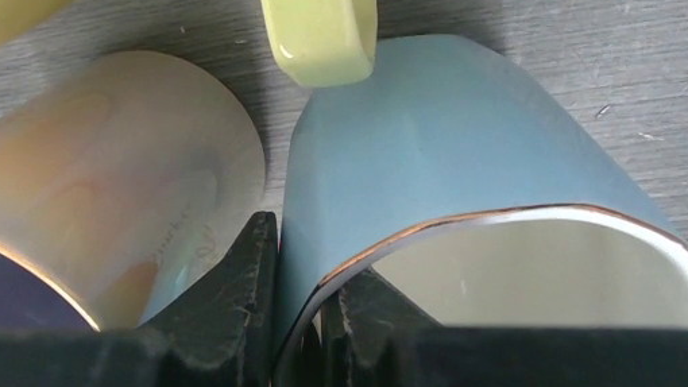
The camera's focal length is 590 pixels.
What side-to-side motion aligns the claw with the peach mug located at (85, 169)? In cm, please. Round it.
Left: 5 cm
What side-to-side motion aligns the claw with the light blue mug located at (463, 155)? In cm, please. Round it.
Right: 3 cm
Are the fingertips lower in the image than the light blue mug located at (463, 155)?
Yes
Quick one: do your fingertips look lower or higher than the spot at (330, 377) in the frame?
Higher
